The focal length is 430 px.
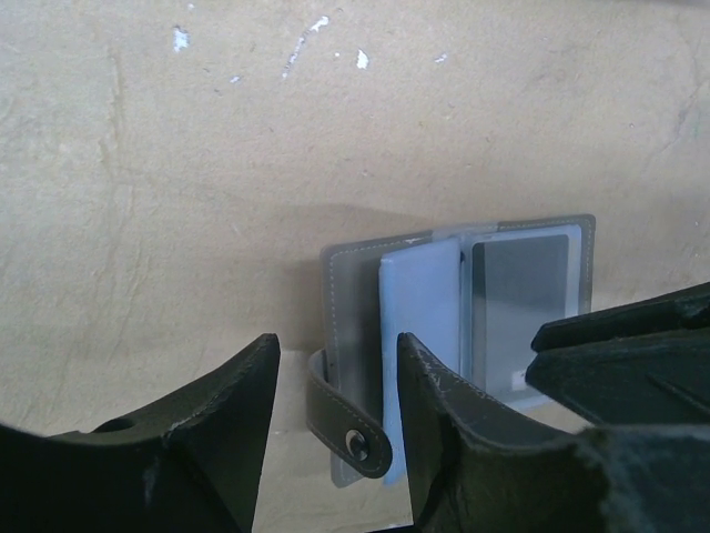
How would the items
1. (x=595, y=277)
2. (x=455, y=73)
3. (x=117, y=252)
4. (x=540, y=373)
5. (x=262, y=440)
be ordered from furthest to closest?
1. (x=595, y=277)
2. (x=455, y=73)
3. (x=117, y=252)
4. (x=540, y=373)
5. (x=262, y=440)

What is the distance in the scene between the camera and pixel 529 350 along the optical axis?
220 millimetres

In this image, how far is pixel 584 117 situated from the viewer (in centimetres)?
21.9

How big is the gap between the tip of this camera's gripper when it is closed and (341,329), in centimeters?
3.1

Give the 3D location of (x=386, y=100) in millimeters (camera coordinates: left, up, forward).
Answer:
(-11, 74, 187)

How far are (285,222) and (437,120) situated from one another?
0.083 metres

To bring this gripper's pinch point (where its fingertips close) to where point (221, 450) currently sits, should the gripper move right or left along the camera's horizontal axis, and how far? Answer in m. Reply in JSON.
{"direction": "left", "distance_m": 0.019}

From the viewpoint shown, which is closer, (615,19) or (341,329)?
(341,329)

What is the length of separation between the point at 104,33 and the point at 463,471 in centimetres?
17.9

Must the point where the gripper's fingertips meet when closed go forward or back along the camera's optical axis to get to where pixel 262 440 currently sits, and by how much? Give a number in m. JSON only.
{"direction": "back", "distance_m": 0.028}

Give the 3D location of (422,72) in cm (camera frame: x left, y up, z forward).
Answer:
(-2.7, 8.7, 18.9)

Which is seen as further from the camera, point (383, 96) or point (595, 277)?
point (595, 277)

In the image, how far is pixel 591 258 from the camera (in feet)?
0.777

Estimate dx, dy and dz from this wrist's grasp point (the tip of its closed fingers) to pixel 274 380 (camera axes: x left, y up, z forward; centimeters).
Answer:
(1.9, -1.0, -1.1)

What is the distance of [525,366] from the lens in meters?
0.221

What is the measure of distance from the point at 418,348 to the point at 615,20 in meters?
0.205

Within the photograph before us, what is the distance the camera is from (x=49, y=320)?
6.41 inches

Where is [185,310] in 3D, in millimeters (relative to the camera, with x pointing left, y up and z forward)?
(72, -16, 177)

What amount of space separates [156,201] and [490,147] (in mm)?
150

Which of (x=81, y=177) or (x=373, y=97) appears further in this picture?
(x=373, y=97)

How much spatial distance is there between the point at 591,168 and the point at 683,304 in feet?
0.339

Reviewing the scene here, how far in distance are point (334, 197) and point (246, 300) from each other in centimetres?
5.8

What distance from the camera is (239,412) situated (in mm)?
95

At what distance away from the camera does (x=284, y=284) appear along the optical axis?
188 millimetres

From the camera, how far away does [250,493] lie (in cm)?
10.6

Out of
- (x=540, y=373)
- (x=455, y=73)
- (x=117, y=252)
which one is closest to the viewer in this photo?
(x=540, y=373)

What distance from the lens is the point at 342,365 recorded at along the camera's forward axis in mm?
181
